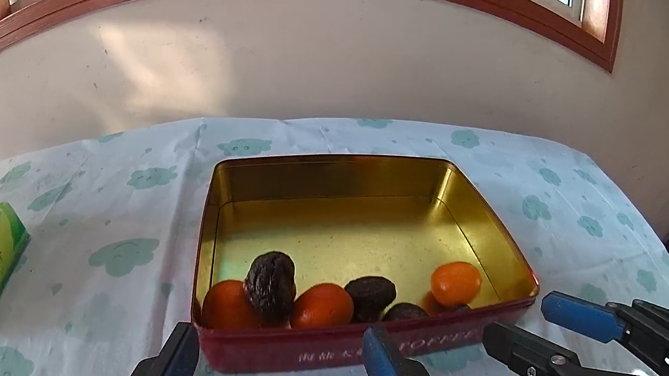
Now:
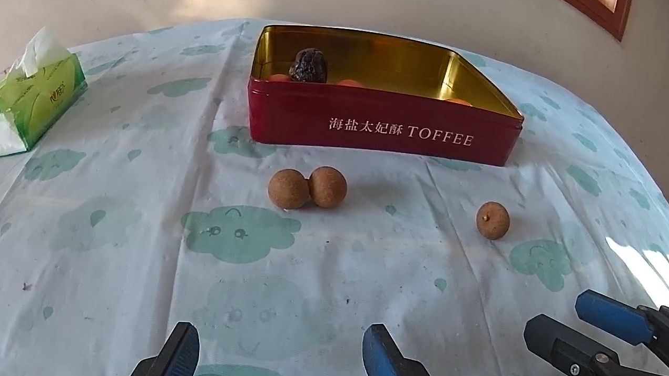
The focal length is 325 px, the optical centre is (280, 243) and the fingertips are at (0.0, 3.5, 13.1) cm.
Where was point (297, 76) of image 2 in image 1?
[254, 305]
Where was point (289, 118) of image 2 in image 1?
[250, 359]
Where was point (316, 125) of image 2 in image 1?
[284, 360]
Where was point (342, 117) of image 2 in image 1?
[314, 352]
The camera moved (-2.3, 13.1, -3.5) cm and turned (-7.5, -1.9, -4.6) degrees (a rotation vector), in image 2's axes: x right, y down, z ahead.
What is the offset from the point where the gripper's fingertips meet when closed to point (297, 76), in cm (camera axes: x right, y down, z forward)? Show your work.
Same point in image 1: (254, 305)
Lens distortion: too large to triangulate
Depth by eye ≈ 21.6 cm
Right of the camera ≈ 1.3 cm
Down from the camera ≈ -12.3 cm
Offset = (right, down, depth) - fingertips = (1.3, -12.3, 21.6) - (0.0, 3.5, 13.1) = (1.3, -15.8, 8.5) cm
Would closing now pinch that exact spot? no
